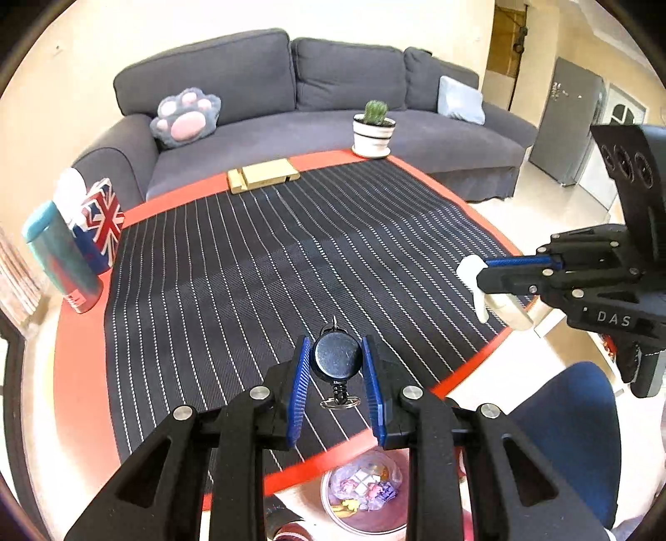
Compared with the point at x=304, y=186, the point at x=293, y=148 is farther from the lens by 221 millimetres.
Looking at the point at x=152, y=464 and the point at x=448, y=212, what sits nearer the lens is the point at x=152, y=464.
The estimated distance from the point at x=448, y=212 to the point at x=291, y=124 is 741 millimetres.
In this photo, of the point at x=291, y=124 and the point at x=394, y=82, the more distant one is the point at x=394, y=82.
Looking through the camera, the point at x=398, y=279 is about 300 millimetres away.
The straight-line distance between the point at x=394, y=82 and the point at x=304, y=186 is 1163 millimetres.
